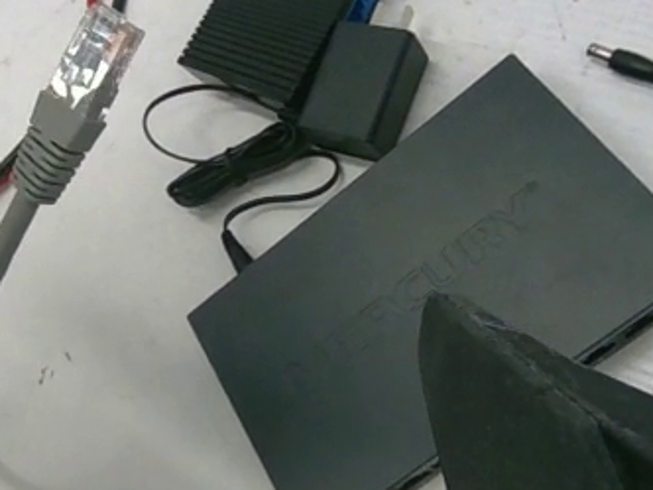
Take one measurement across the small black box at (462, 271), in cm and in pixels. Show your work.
Actual span: about 15.6 cm
Endpoints: (242, 424), (619, 163)
Apparent span = sqrt((619 - 242)^2 + (424 - 163)^2) = 459 px
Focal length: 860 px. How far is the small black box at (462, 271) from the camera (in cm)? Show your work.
Distance from the camera = focal length * actual span / apparent span = 860 * 15.6 / 459 = 29.2 cm
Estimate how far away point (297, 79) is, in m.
0.350
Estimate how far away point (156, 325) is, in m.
0.377
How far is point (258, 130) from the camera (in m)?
0.383
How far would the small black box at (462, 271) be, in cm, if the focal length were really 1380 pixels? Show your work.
Distance from the camera = focal length * actual span / apparent span = 1380 * 15.6 / 459 = 46.9 cm
